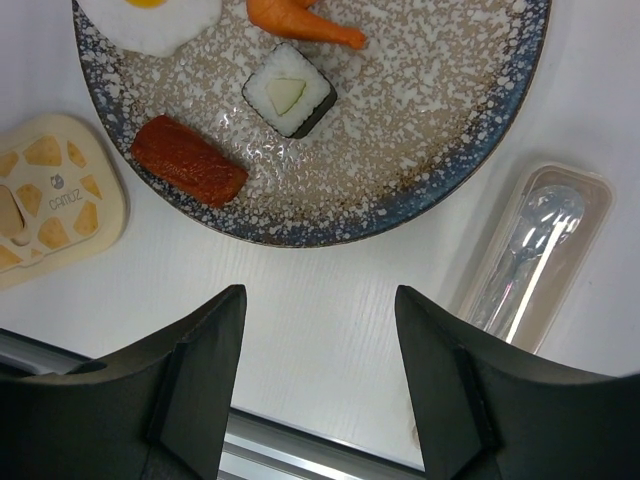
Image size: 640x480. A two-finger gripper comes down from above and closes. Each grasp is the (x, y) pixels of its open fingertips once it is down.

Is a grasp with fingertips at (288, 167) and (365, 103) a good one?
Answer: No

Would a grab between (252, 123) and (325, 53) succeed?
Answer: Yes

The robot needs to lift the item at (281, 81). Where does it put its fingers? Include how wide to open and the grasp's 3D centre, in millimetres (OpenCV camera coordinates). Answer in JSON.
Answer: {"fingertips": [[258, 134], [330, 54]], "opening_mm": 64, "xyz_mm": [-18, -89, 234]}

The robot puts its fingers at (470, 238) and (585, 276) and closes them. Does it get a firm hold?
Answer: Yes

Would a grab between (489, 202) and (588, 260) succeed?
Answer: Yes

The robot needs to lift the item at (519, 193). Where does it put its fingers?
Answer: [[476, 228], [585, 269]]

